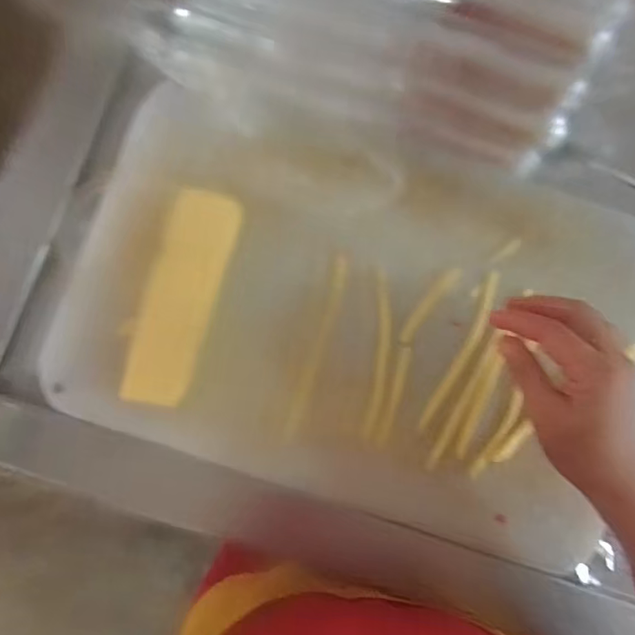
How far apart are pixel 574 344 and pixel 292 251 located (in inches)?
8.33

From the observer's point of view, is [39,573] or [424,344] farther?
[39,573]

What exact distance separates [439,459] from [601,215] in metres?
0.24

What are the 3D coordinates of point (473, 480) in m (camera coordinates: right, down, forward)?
(0.122, 0.128, 0.396)

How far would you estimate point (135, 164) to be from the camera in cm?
40.2

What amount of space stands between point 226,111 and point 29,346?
0.24 metres

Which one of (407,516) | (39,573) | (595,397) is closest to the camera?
(595,397)

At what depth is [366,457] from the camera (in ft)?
1.26

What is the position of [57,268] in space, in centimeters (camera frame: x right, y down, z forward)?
(-20.5, -3.9, 39.8)

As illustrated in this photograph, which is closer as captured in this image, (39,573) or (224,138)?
(224,138)

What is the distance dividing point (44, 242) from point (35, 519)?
1.05 metres

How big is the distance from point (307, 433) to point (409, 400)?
8.3 cm

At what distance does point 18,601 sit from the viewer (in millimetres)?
1184

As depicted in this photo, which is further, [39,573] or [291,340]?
[39,573]

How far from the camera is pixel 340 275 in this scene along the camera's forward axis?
1.323 ft

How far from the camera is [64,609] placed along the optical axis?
1.18 metres

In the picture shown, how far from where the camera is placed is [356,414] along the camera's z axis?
1.272ft

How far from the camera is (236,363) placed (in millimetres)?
389

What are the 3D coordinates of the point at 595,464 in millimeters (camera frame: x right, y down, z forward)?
(164, 87, 299)

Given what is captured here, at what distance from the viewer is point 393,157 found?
41.3cm

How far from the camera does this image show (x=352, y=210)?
16.06 inches

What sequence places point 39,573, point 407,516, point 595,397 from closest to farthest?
point 595,397, point 407,516, point 39,573

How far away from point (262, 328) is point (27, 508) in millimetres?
1115
